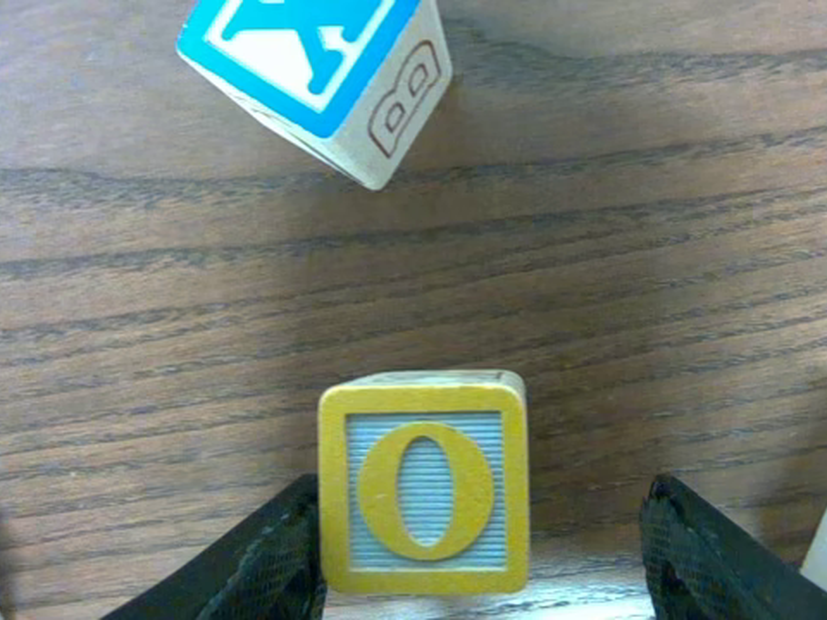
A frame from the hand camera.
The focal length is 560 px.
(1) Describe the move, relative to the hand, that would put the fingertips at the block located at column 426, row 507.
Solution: 7 mm to the left, 13 mm up and 12 mm back
